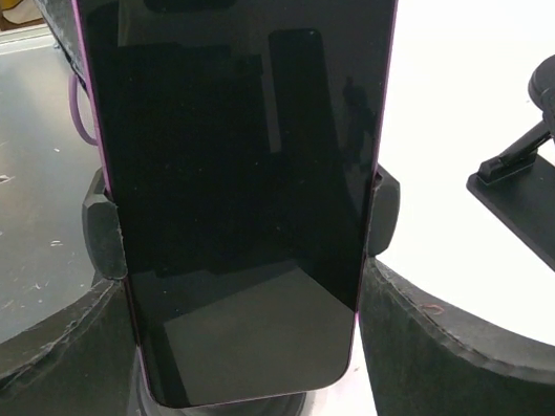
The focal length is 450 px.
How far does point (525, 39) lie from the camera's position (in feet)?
1.804

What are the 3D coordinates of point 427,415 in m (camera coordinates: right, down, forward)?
(0.032, 0.045, 0.098)

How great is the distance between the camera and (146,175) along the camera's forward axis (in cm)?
11.1

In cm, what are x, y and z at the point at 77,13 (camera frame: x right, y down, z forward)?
(-4.3, -4.1, 9.4)

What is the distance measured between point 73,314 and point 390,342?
0.078 m

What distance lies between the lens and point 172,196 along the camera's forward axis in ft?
0.378

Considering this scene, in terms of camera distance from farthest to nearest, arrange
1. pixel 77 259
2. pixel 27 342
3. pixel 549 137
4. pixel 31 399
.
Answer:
1. pixel 77 259
2. pixel 549 137
3. pixel 27 342
4. pixel 31 399

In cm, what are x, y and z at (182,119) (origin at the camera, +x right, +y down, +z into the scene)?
(-2.3, -2.1, 10.8)

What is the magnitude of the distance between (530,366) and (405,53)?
54.8cm

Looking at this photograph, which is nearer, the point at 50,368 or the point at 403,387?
the point at 50,368

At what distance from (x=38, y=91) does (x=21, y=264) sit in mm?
320

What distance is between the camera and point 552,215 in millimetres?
372

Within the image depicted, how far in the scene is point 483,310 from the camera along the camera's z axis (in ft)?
1.093

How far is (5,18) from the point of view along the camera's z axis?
252.5 cm

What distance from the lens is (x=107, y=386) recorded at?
0.321ft

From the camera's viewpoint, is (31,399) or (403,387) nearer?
(31,399)

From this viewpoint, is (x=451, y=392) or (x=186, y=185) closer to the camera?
(x=451, y=392)

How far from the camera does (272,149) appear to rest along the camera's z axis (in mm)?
114

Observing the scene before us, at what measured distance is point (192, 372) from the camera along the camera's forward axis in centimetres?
14.3

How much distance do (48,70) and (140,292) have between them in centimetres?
66.6

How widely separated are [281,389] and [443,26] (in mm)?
567

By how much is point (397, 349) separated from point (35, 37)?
0.823 m

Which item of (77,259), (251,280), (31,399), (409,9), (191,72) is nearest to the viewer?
(31,399)
